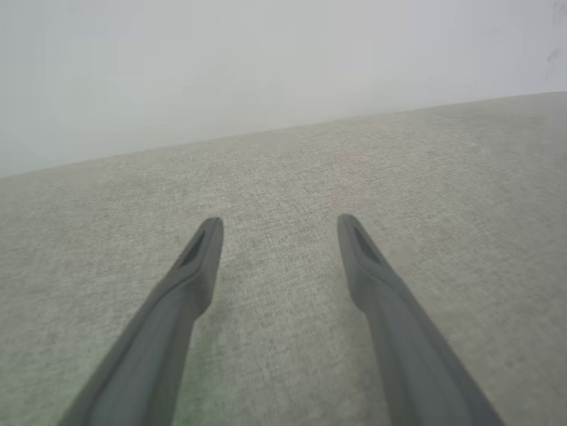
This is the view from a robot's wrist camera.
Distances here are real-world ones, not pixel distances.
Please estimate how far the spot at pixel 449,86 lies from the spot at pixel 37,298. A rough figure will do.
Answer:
The distance is about 25 in.
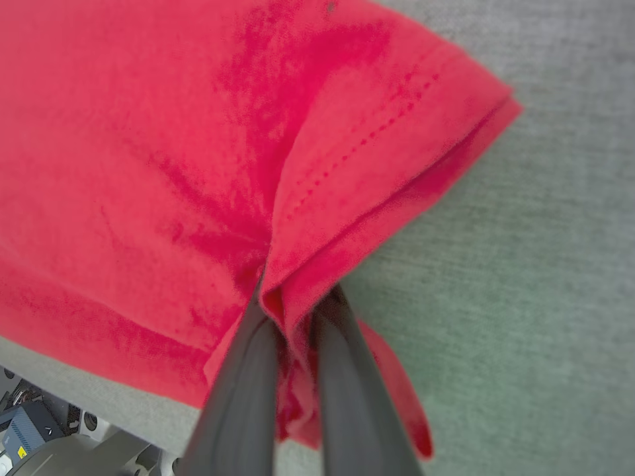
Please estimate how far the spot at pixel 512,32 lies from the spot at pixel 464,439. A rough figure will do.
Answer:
The distance is about 4 in.
